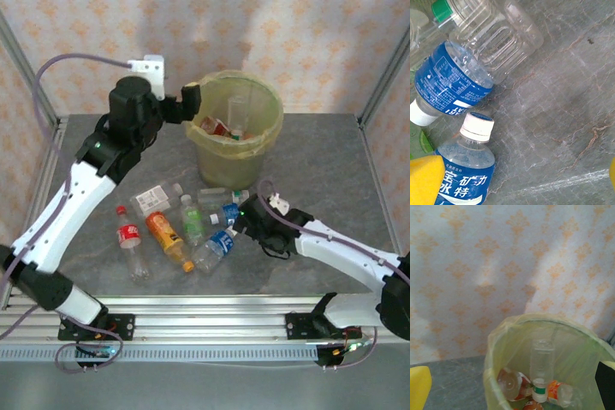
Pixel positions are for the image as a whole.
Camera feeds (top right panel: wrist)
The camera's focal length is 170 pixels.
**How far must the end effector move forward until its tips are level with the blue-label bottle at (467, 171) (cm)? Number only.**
3.8

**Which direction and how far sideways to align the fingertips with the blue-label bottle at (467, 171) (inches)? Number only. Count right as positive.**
-2.1

